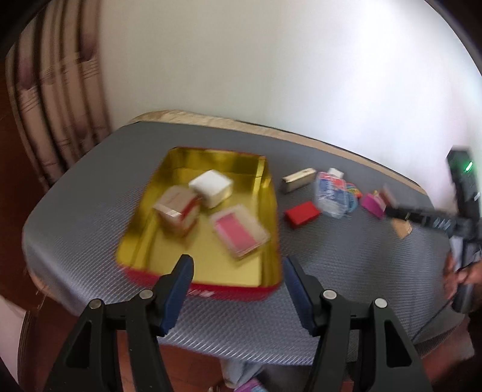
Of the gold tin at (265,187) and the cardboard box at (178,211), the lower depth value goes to the cardboard box.
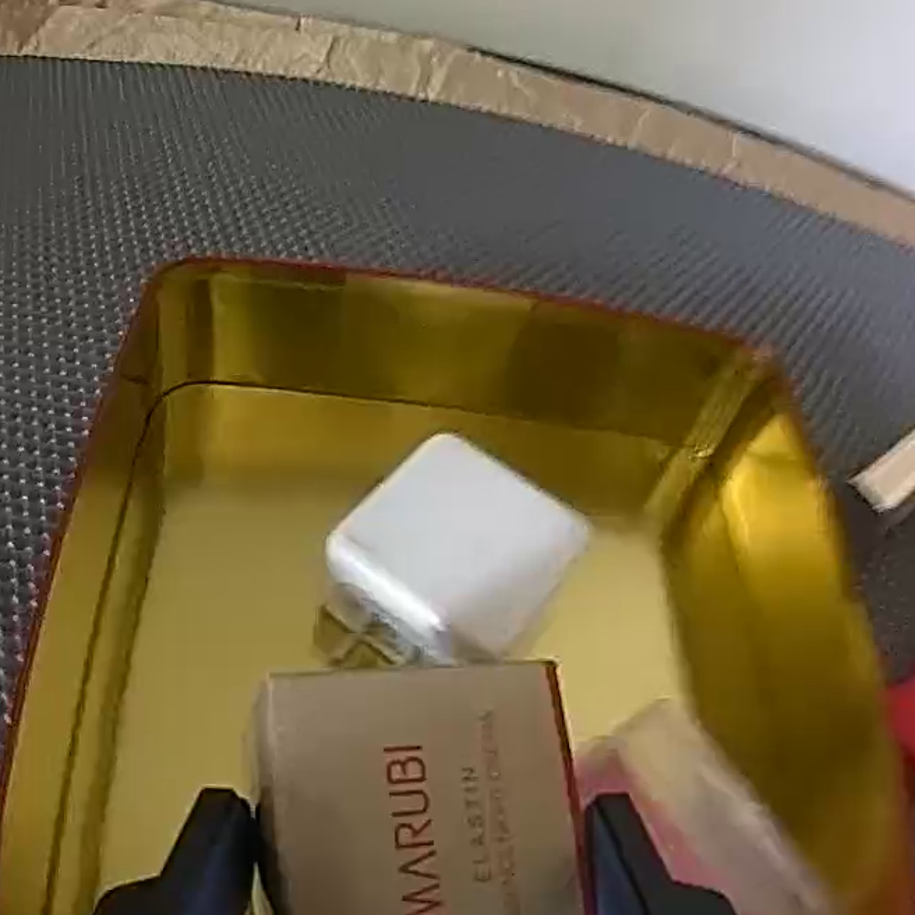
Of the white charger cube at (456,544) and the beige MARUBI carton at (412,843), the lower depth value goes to the beige MARUBI carton.
